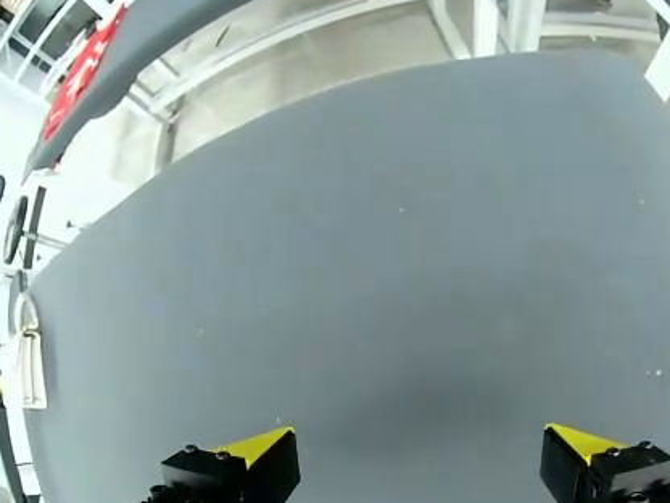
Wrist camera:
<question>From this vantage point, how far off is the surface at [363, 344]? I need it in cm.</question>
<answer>about 23.0 centimetres</answer>
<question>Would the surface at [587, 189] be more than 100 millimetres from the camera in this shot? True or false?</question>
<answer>true</answer>
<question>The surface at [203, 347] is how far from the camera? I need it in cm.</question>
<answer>about 28.0 centimetres</answer>
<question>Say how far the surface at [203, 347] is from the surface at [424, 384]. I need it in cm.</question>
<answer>about 19.2 centimetres</answer>
